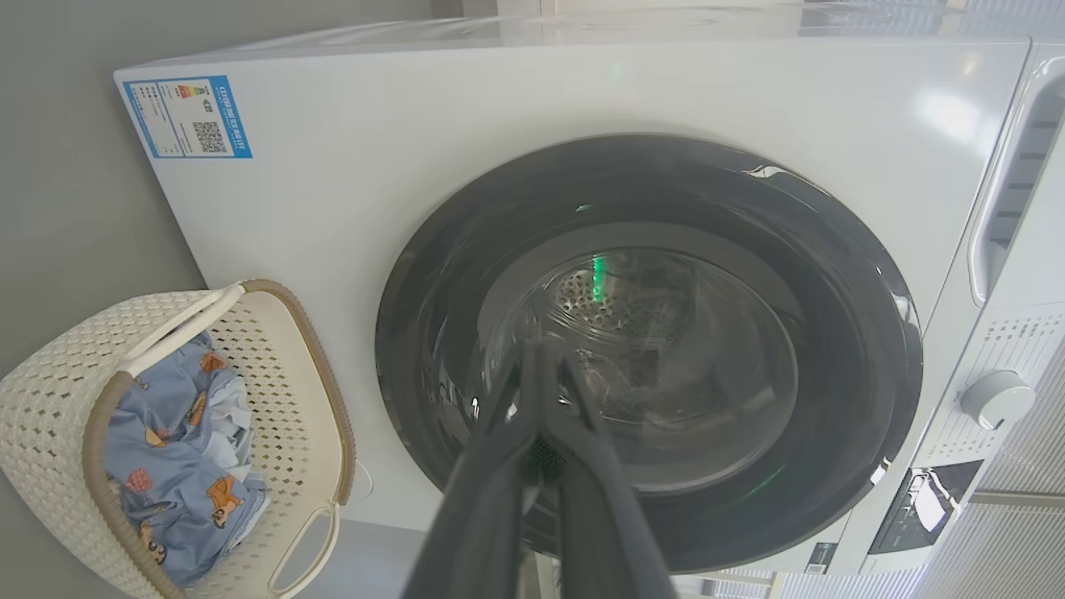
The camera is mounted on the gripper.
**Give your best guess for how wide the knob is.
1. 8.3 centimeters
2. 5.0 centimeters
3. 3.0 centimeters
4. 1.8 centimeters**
2

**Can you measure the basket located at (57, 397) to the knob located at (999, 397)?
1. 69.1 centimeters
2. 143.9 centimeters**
1

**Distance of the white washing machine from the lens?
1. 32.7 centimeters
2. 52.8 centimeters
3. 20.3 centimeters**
1

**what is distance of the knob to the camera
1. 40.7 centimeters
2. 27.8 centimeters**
1

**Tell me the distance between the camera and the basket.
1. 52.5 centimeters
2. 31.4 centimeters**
2

